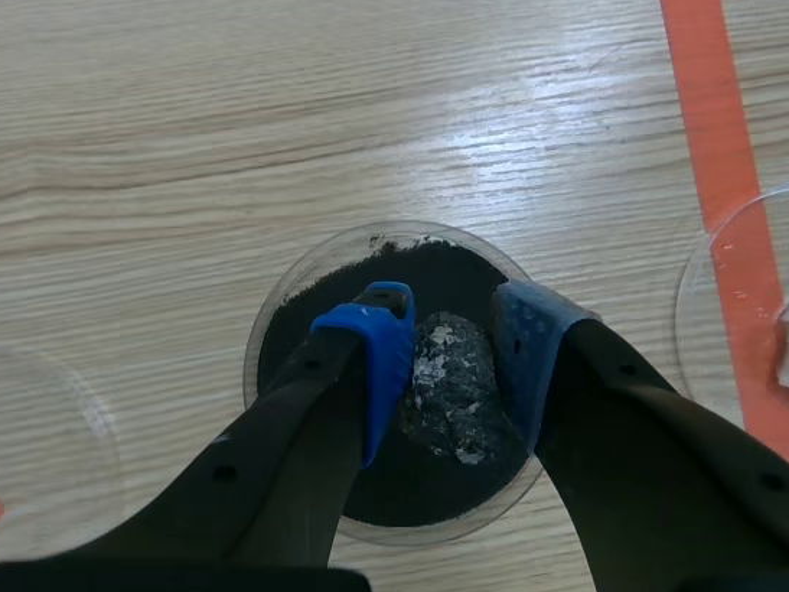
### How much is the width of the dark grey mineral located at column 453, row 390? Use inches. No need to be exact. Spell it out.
One inch.

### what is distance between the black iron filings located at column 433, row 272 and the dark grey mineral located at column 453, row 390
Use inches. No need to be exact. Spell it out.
Two inches.

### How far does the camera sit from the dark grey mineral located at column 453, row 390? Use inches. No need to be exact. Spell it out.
Six inches.

